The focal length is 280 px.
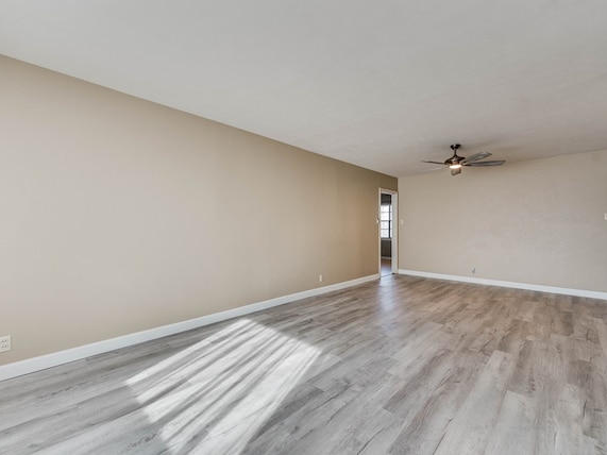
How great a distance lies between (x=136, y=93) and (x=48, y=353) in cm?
267

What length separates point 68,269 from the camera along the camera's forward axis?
9.13 feet

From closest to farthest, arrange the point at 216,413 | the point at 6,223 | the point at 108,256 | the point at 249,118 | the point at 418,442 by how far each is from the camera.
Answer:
the point at 418,442, the point at 216,413, the point at 6,223, the point at 108,256, the point at 249,118

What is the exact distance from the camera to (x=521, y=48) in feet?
7.01

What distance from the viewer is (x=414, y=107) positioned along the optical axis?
3249mm

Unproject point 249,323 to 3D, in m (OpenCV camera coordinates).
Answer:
(-0.70, 1.26, 3.76)

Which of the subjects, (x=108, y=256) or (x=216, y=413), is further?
(x=108, y=256)

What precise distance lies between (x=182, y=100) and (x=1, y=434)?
3090 millimetres

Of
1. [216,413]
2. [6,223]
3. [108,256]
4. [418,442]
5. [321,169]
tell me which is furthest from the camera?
[321,169]

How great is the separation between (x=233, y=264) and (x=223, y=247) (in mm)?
283

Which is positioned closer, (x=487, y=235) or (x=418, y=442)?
(x=418, y=442)

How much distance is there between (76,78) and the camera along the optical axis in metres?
2.82

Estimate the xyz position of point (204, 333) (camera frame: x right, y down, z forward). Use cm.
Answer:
(-117, 126, 343)

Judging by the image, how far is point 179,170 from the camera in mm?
3499

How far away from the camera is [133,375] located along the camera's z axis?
2502mm

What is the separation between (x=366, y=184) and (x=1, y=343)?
19.6 ft

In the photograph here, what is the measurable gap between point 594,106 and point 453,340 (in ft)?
10.1

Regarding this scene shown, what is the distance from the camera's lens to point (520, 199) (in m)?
5.58

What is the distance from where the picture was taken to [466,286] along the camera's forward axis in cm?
590

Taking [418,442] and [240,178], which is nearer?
[418,442]

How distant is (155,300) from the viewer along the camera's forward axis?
3306 mm

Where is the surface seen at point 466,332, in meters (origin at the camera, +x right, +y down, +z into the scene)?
(1.97, 1.27, 3.35)

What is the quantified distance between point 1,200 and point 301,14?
2.85 m
